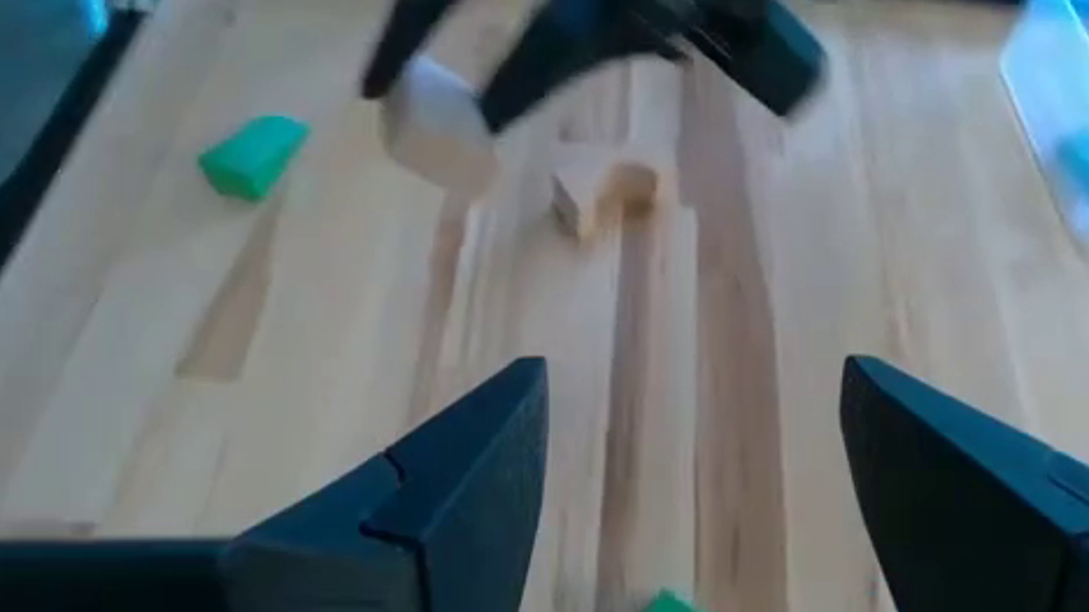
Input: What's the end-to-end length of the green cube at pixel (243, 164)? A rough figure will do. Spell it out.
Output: sixty-one millimetres
